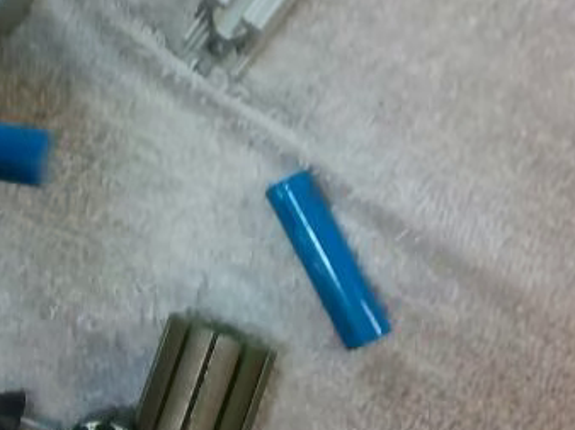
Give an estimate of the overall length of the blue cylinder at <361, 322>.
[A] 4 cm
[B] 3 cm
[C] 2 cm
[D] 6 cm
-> D
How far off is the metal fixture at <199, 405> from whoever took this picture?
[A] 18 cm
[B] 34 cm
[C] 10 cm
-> B
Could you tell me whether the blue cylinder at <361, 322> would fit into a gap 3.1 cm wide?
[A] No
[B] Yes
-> B
